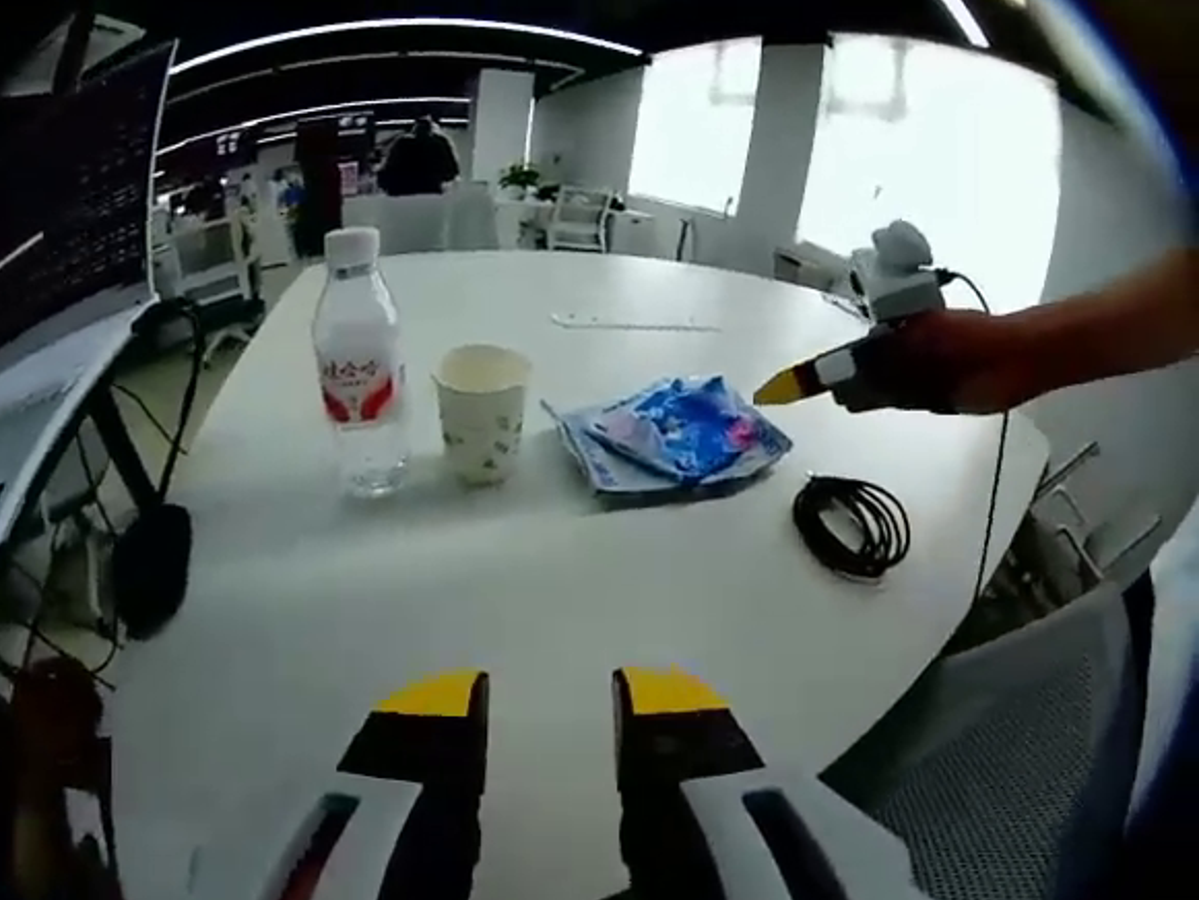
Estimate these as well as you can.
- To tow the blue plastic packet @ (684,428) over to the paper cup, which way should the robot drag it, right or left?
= left
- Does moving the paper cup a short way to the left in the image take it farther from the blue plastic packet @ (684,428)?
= yes
